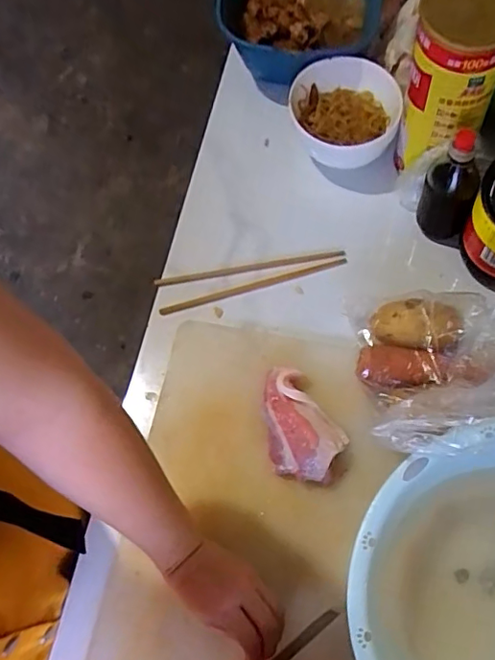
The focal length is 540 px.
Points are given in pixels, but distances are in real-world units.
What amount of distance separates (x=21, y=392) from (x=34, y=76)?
1658 mm

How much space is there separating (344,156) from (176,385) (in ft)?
1.16

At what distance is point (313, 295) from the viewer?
0.67 metres

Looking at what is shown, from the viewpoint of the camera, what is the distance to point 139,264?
5.141 ft

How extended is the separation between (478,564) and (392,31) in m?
0.72

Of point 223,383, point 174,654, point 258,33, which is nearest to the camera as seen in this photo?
point 174,654

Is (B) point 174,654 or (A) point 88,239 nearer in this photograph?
(B) point 174,654

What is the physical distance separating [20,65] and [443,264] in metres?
1.54

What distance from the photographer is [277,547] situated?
0.55 m

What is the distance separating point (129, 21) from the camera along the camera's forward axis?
6.029 feet

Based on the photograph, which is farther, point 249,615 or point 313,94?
point 313,94

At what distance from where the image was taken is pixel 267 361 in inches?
25.03

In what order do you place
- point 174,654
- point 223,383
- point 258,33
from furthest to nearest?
point 258,33
point 223,383
point 174,654

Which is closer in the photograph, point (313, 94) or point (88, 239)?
point (313, 94)

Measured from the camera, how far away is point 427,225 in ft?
2.28

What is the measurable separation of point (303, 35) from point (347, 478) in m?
0.61

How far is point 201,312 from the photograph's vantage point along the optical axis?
688 mm

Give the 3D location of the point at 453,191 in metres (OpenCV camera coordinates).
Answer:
(0.241, -0.157, 0.629)

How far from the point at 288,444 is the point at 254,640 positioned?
0.20m

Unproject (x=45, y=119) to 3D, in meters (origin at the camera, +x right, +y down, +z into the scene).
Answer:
(-0.541, -0.562, 1.751)

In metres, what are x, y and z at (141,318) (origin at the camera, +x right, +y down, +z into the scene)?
(-0.268, -0.017, 1.517)

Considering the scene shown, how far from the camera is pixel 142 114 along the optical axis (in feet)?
5.70

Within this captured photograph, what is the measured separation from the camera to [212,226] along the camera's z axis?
73.4 centimetres
